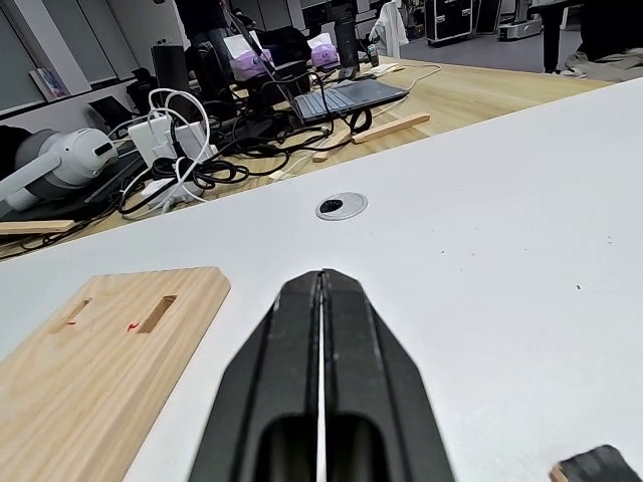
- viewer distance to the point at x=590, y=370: 147 mm
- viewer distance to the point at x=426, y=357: 173 mm
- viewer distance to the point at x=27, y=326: 293 mm
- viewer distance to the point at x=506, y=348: 166 mm
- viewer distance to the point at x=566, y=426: 133 mm
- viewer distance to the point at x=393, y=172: 367 mm
